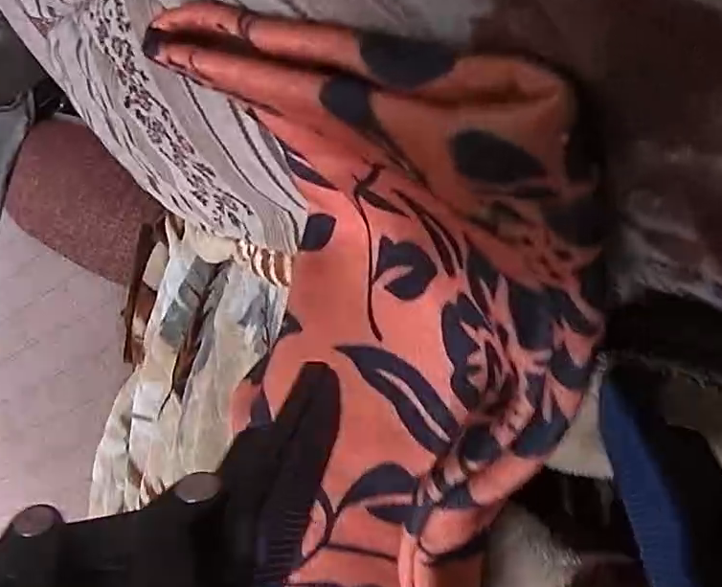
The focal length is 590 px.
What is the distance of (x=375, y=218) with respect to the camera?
0.482ft

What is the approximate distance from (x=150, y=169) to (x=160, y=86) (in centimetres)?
10.7

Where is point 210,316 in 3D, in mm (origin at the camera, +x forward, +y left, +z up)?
(391, 103, -17)

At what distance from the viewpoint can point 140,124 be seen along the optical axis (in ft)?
0.862

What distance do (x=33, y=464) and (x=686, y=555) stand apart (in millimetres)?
598

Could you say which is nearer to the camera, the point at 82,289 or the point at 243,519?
the point at 243,519

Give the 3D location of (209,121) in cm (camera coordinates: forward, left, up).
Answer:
(19.7, 5.5, 5.9)

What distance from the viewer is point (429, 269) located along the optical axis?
0.442 ft

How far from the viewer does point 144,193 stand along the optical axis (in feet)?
1.586

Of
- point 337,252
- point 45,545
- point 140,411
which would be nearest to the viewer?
point 45,545

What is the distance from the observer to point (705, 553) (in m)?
0.063

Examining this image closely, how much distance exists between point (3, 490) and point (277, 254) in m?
0.492

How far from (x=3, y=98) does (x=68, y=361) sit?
0.310 meters

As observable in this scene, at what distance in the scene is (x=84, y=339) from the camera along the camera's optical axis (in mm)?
487

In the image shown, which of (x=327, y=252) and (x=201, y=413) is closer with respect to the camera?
(x=327, y=252)

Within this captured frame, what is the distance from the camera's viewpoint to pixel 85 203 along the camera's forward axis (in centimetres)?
48.1

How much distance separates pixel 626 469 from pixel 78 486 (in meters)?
0.558

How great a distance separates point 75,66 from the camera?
30.5 cm

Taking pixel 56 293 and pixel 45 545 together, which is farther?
pixel 56 293

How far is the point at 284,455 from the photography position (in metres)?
0.093

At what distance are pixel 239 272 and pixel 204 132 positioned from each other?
16.6cm

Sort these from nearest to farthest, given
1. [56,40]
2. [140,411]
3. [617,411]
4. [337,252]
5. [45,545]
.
[45,545], [617,411], [337,252], [56,40], [140,411]

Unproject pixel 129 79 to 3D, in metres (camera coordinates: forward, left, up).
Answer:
(0.234, 0.106, 0.090)
